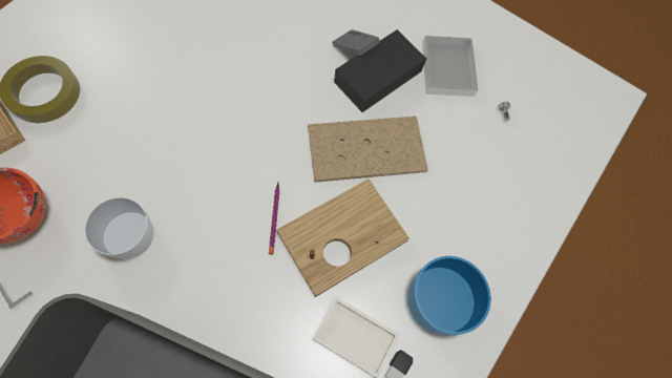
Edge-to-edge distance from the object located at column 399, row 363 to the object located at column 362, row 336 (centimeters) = 0.6
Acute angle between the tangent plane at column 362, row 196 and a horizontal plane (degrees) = 0
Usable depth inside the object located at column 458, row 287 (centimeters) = 5.0
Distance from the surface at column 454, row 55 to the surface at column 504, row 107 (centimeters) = 13.1
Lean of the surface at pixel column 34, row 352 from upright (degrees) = 0
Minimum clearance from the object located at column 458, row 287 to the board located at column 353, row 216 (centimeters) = 4.6
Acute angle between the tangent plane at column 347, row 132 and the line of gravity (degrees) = 89
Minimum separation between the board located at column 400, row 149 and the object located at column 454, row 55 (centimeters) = 5.3
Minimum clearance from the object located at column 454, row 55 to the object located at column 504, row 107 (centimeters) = 4.1
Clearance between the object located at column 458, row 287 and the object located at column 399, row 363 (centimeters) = 4.2
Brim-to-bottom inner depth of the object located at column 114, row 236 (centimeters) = 4.8
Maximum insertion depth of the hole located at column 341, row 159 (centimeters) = 0.4
